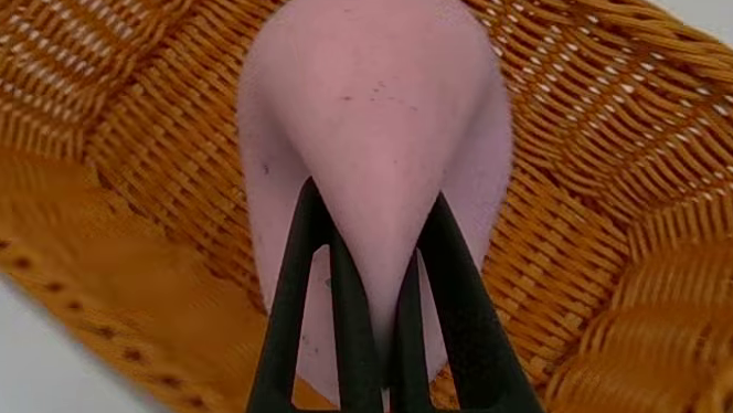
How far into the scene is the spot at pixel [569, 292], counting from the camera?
Approx. 35.8 centimetres
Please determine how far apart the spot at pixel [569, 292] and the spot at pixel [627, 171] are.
Approx. 6.2 centimetres
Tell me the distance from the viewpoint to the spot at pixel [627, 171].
Approx. 35.1 centimetres
